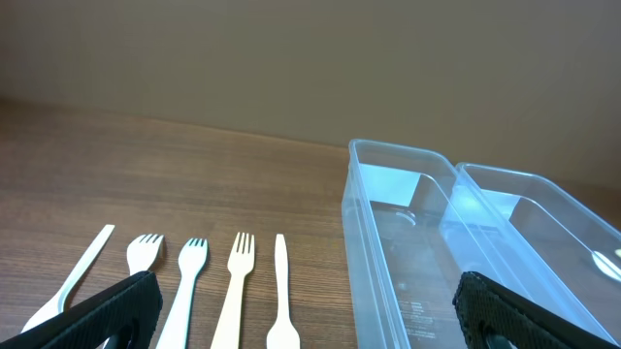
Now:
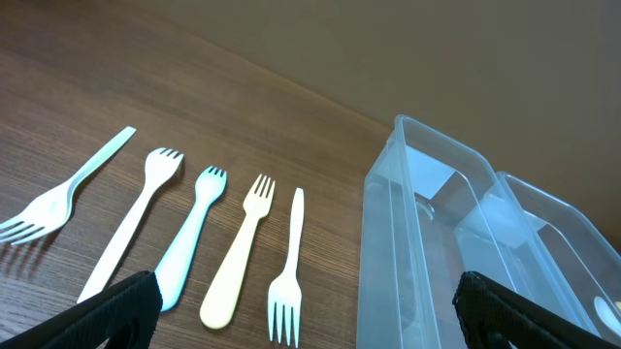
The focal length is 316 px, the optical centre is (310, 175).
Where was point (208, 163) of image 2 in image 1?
[187, 236]
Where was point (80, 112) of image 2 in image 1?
[59, 225]
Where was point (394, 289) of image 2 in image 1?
[375, 307]
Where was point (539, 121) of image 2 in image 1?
[488, 103]
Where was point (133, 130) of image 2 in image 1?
[112, 226]
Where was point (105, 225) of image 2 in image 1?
hidden
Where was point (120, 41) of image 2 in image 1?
[86, 146]
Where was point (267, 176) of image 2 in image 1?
[245, 233]
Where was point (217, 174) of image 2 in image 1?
[198, 245]
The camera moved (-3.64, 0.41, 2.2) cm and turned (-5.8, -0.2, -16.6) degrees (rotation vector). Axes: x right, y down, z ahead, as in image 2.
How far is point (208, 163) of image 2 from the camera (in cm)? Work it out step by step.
Match in image 1: (187, 236)
Lens distortion: small
With the camera's turn undone = (187, 236) rotated by (5.8, 0.2, 16.6) degrees = (182, 167)
Shift in x = 182 - 208 = -26 px
Pixels from centre = 182 - 310 = -128 px
Depth = (focal length * move right - pixels from centre * move ahead) / shift = (316 * (-3.64) - (-128) * 2.2) / (-26) = (-1150.24 - (-281.6)) / (-26) = -868.64 / (-26) = 33.4 cm
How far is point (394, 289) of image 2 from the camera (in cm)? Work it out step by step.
Match in image 1: (375, 307)
Lens distortion: small
With the camera's turn undone = (375, 307) rotated by (5.8, 0.2, 16.6) degrees = (339, 284)
Shift in x = 339 - 394 = -55 px
Pixels from centre = 339 - 310 = 29 px
Depth = (focal length * move right - pixels from centre * move ahead) / shift = (316 * (-3.64) - 29 * 2.2) / (-55) = (-1150.24 - 63.8) / (-55) = -1214.04 / (-55) = 22.1 cm
